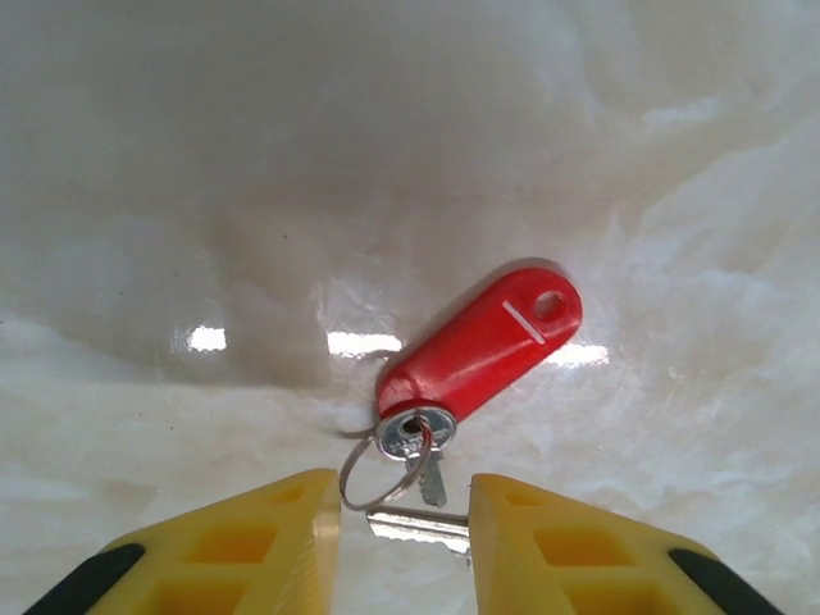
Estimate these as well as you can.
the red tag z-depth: 101 millimetres.
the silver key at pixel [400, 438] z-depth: 112 millimetres.
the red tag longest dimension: 43 millimetres.
